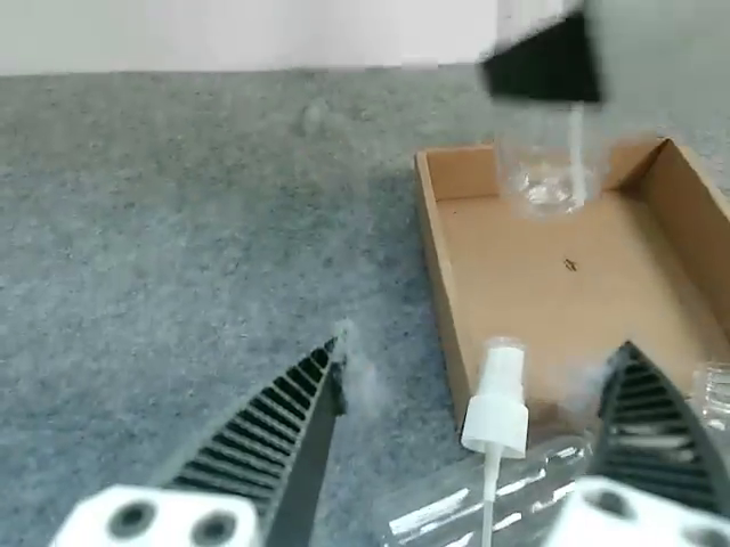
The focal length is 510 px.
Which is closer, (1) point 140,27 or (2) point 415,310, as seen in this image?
(2) point 415,310

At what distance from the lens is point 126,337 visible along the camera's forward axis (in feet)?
0.883

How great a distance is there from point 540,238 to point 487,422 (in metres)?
0.154

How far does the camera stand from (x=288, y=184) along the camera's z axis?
339mm

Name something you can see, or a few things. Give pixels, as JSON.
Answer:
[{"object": "carried bottle", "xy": [548, 177]}]

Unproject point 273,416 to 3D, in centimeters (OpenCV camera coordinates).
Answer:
(-1.8, 2.9, 10.2)

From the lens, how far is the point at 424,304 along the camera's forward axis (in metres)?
0.281

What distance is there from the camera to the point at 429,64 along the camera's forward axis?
1.397ft

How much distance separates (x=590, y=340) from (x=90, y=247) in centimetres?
28.6

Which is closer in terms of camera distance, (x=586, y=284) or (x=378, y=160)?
(x=586, y=284)

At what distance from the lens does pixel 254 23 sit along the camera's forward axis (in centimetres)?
39.8

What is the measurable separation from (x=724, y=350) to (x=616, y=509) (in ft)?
0.772

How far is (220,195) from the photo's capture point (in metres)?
0.333

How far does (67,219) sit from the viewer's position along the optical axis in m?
0.321

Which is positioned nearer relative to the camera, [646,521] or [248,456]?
[646,521]

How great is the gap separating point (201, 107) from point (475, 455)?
31.2cm

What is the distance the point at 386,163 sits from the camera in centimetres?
35.1

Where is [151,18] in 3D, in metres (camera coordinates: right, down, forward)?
(-0.163, -0.194, 0.393)
